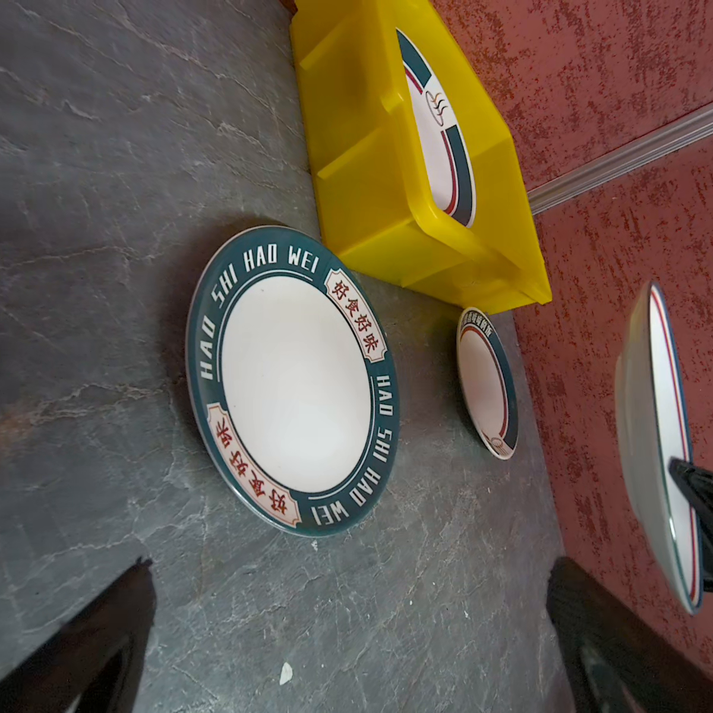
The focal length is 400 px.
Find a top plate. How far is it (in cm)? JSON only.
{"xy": [290, 369], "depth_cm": 25.9}
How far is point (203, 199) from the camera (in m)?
0.242
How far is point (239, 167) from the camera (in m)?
0.274
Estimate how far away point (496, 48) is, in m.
0.476
